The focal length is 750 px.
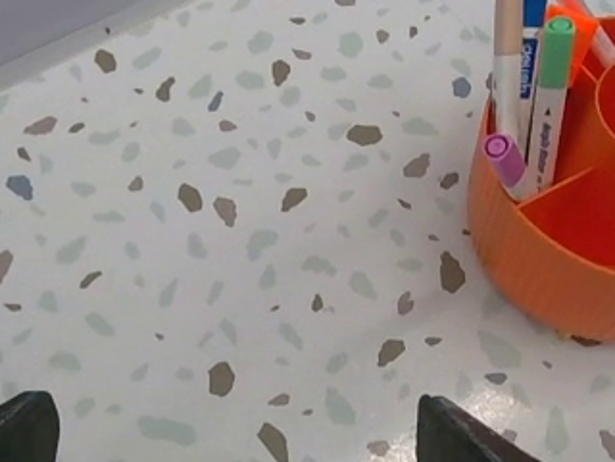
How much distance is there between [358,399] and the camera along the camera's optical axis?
0.39 m

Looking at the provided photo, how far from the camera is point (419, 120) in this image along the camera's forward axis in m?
0.47

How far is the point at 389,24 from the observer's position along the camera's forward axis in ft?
1.66

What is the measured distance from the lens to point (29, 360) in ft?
1.29

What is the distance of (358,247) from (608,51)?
0.528 feet

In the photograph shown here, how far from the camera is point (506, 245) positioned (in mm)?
360

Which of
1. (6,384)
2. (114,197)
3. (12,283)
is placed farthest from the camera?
(114,197)

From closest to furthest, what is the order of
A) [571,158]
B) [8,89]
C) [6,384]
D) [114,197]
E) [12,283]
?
[571,158] → [6,384] → [12,283] → [114,197] → [8,89]

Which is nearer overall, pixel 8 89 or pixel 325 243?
pixel 325 243

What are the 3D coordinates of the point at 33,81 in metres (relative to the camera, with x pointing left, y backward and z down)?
(0.176, -0.481, -0.095)

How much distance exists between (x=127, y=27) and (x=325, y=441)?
1.002 feet

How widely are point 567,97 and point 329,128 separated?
149mm

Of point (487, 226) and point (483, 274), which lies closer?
point (487, 226)

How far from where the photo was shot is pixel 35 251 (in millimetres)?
425

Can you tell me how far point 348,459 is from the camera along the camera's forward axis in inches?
14.71

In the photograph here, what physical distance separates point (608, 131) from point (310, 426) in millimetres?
198

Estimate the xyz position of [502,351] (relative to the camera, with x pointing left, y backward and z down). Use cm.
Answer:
(-10.4, -40.1, 6.5)

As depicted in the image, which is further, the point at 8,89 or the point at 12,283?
the point at 8,89

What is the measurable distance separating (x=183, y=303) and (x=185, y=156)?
9.6cm

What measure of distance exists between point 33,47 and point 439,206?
0.952 feet

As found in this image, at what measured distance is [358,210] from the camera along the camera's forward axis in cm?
44.0

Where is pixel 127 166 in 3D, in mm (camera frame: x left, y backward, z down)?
(109, -453, -38)

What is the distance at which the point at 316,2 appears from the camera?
0.51 metres
